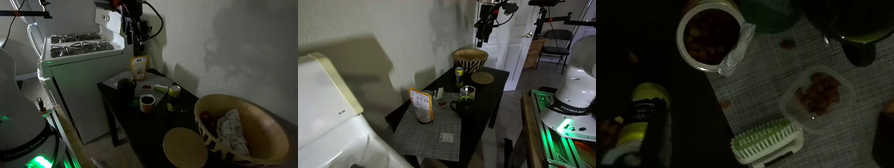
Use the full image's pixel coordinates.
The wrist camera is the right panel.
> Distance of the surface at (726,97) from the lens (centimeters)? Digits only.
56.9
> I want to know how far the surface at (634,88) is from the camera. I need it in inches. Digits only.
21.1
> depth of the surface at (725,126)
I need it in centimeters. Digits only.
58.8
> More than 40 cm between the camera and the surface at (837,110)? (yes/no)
yes
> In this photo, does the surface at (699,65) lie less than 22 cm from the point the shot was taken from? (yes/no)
no
